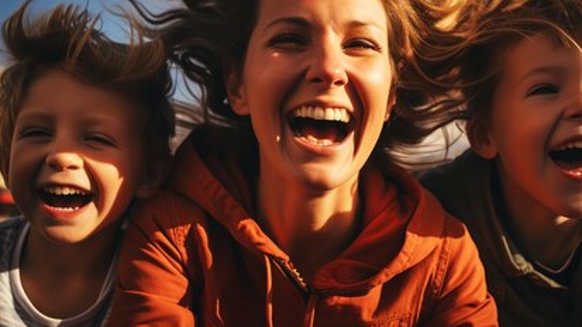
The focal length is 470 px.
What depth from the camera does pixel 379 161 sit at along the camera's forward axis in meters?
1.69

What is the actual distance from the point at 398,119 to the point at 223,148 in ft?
2.20

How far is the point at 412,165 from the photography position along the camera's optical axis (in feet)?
6.13

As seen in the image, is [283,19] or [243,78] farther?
[243,78]

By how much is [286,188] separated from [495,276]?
0.71m

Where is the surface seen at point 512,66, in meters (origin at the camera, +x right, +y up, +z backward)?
(0.69, 0.30, -1.45)

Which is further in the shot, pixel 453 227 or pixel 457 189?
pixel 457 189

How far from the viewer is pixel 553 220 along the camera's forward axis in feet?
4.96

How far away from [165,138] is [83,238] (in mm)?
384

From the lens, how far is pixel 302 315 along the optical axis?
1245 millimetres

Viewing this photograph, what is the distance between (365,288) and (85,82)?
37.5 inches

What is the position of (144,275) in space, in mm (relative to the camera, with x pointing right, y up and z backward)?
(-366, -281, -1205)

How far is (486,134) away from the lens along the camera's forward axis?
1.59 meters

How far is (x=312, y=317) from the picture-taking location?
122cm

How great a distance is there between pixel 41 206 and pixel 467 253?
46.6 inches

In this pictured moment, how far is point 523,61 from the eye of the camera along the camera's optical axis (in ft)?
4.61

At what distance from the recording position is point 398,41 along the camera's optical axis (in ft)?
4.96

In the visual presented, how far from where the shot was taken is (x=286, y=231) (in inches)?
57.1

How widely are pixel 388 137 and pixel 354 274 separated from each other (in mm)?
689

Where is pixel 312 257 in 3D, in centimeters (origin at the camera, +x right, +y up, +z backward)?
(7, -29, -147)

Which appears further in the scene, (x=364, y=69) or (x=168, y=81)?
(x=168, y=81)
